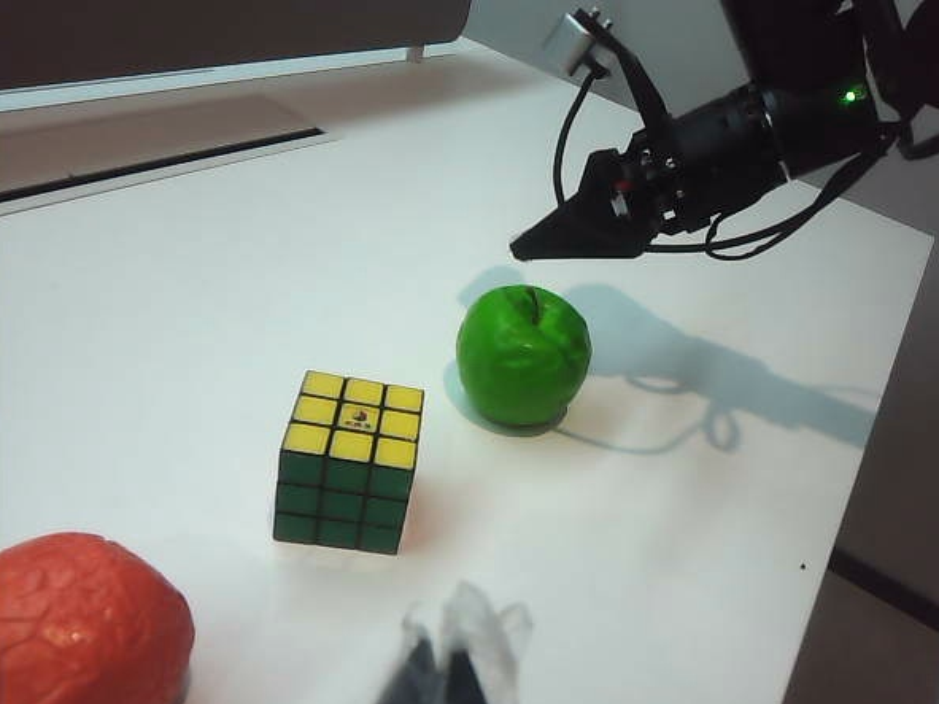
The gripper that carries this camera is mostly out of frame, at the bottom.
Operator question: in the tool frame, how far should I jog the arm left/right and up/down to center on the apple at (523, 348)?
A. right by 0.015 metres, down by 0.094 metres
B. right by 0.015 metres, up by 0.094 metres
A. right by 0.015 metres, down by 0.094 metres
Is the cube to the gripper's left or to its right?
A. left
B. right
A. left
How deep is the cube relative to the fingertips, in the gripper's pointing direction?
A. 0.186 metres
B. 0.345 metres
A. 0.186 metres
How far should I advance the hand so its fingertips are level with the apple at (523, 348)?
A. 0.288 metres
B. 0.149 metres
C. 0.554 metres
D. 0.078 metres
A. 0.288 metres
